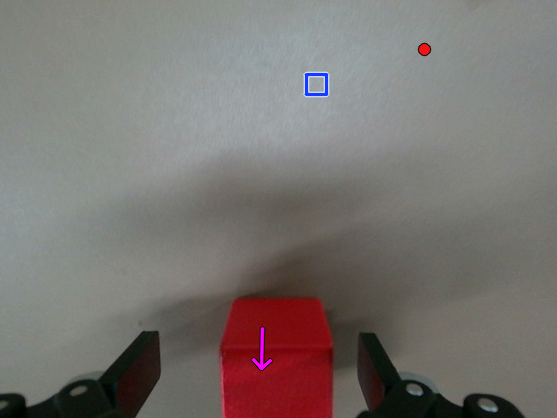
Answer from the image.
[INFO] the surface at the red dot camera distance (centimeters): 16.5
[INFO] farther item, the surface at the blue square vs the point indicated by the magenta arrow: surface at the blue square
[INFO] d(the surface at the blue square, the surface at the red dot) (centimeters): 5.6
